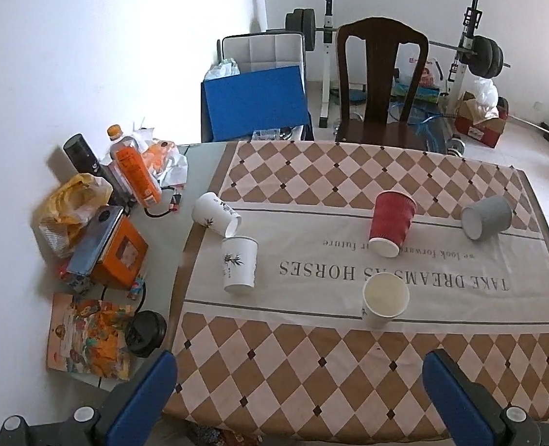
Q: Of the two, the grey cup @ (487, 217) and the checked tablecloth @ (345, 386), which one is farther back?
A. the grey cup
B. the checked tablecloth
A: A
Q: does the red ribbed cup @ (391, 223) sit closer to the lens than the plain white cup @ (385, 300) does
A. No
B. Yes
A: A
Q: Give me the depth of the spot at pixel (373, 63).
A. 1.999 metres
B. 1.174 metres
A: B
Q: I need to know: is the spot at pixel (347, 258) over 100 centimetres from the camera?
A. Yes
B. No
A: B
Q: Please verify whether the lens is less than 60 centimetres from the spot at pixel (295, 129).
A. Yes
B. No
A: B
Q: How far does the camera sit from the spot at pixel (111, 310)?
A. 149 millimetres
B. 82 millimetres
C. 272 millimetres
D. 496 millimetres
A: D
